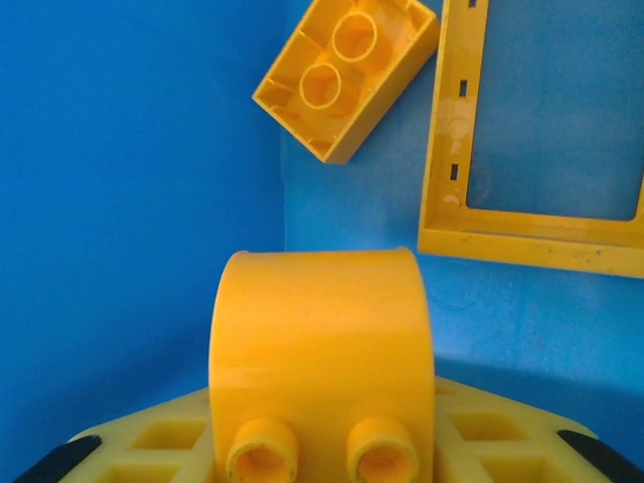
### Would you say pixel (232,246) lies more than 20 cm from where the camera is? True or false?
false

### Quick one: depth of pixel (490,439), in centimeters?
7.2 cm

### Camera distance of pixel (200,269), in centimeters?
11.3 cm

### what's the gap in depth from pixel (568,86) to pixel (373,223)
Use centimeters.
2.7 cm

### Estimate the distance between the camera and pixel (450,129). Use centimeters.
11.6 cm

### Estimate depth: pixel (422,36). Use centimeters.
10.5 cm

### How far apart, point to point, are pixel (490,439) and pixel (232,246), in centimeters?
8.7 cm

